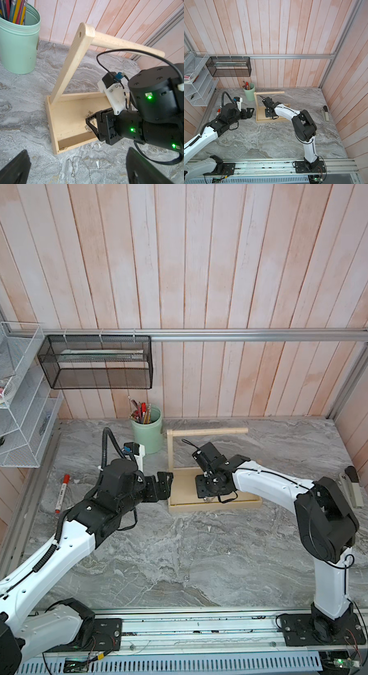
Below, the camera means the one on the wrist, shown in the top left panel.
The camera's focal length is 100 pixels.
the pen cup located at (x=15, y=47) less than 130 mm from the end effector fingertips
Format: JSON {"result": false}
